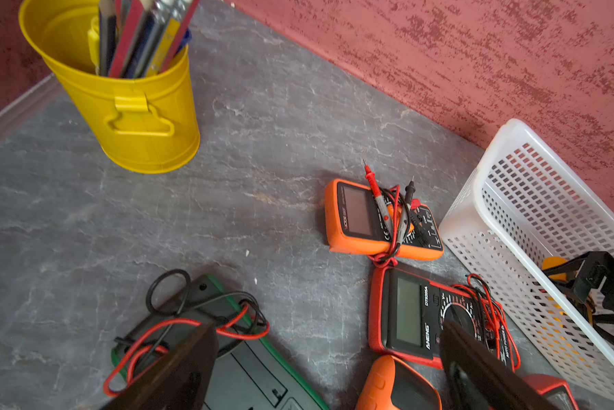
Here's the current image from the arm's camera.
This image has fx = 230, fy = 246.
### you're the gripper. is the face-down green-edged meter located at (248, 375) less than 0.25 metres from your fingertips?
yep

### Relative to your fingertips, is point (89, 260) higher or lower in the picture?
higher

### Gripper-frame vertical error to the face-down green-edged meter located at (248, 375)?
0.108 metres down

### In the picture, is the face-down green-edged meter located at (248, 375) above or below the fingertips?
below

